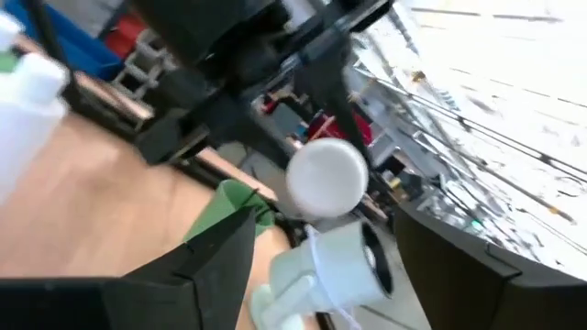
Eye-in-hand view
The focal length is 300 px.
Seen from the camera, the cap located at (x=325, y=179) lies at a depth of 12 cm.
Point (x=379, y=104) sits 513 cm from the camera.
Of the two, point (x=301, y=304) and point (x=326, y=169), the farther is point (x=301, y=304).
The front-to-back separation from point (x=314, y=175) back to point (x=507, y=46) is 322 cm.
